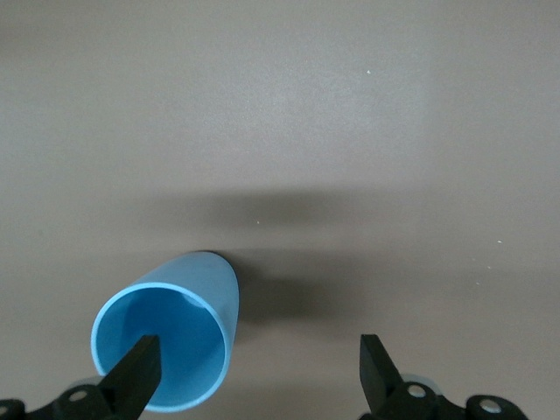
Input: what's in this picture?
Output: A blue cup lies on its side on a plain greyish surface, with two black gripper fingers reaching in from the bottom edge.
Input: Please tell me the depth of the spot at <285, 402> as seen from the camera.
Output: 30.9 centimetres
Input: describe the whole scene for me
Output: The view is mostly a bare greyish surface with soft shadows across the middle. A blue cup is at the lower left with its open end facing the camera, and one black gripper finger overlaps its opening. The other finger is at the lower right with nothing next to it.
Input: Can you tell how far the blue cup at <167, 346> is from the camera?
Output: 23.8 centimetres
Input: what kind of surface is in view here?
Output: It's a plain, smooth greyish surface with a few tiny light specks.
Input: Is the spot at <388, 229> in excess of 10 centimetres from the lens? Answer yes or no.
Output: yes
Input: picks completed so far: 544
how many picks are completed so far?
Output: 544 picks are completed so far.
